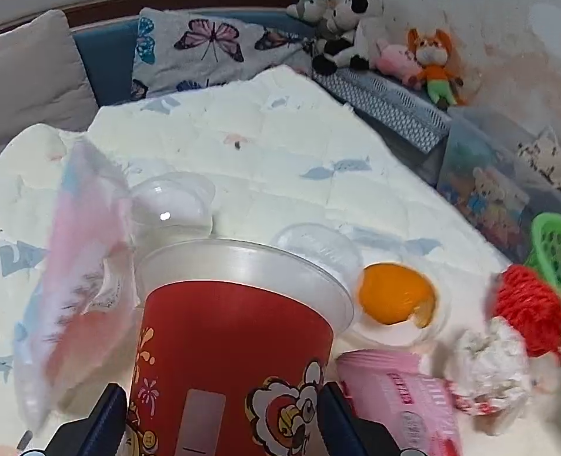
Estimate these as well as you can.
**Question:** What is the distance between the camera and point (199, 446)?
**Answer:** Approx. 7.8 cm

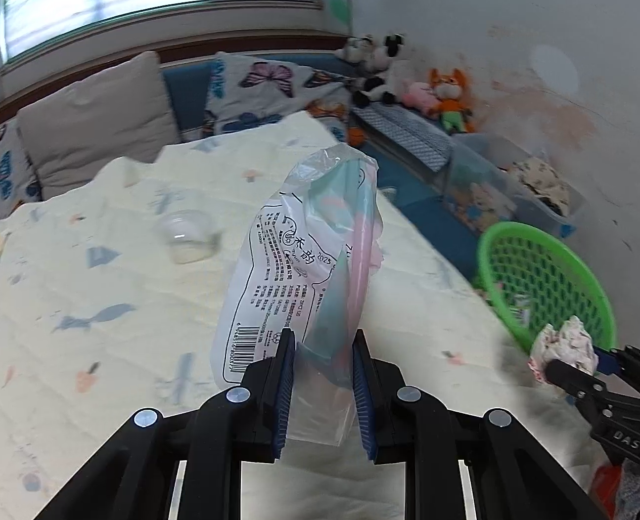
**Question:** What is the distance between the camera and point (448, 33)?
**Answer:** Approx. 89.8 cm

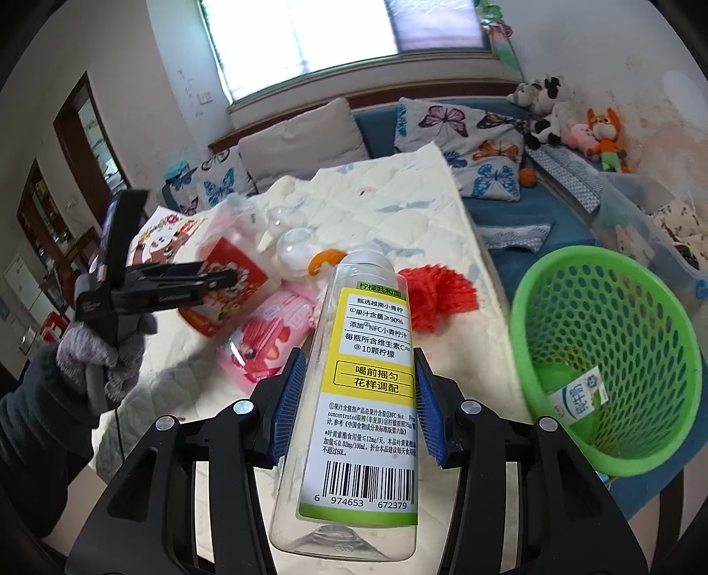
**Question:** What is the distance between the camera and point (210, 263)?
**Answer:** Approx. 26.0 cm

